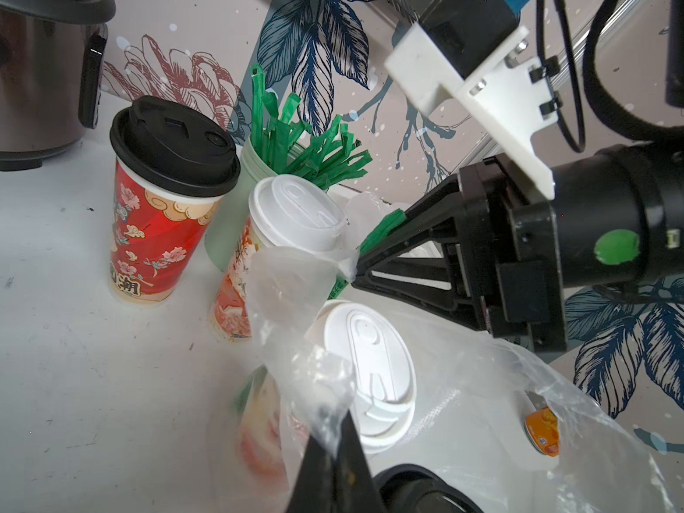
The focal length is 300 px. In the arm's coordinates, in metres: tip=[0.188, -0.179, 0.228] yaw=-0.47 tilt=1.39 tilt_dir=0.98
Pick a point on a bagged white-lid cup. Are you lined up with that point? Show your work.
Bagged white-lid cup: pixel (367, 372)
Spot straight below the gripper: below the image
Offset right in the image ≈ 0.045 m
Offset up in the image ≈ 0.043 m
Image right, in the arm's axes = (cos(yaw), sin(yaw)) = (cos(-0.47), sin(-0.47)) = (0.892, -0.453)
Image up, in the arm's axes = (-sin(yaw), cos(yaw)) = (0.453, 0.892)
Move = offset right × image right + offset up × image up = 0.045 × (0.892, -0.453) + 0.043 × (0.453, 0.892) = (0.060, 0.018) m
New position = tip + move = (0.188, -0.179) + (0.060, 0.018) = (0.248, -0.161) m
Length of the move = √(0.060² + 0.018²) = 0.063 m
Lined up (within 0.02 m)? 0.063 ≥ 0.02, so no
